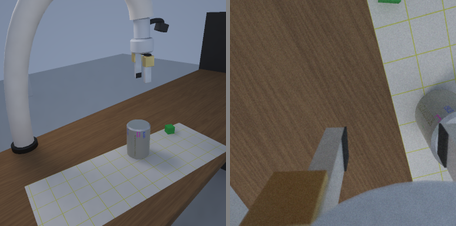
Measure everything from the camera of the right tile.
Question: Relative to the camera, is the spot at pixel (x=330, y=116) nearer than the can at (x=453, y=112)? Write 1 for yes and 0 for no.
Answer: 0

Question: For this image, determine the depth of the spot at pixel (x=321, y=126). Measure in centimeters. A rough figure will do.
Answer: 39 cm.

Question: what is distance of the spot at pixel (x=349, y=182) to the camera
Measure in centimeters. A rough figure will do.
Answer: 42 cm.

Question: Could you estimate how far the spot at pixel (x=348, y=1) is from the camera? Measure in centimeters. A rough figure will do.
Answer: 34 cm.

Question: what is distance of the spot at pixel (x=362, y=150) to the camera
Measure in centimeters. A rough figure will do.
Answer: 40 cm.

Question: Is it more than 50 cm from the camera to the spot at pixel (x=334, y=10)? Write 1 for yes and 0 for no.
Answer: 0

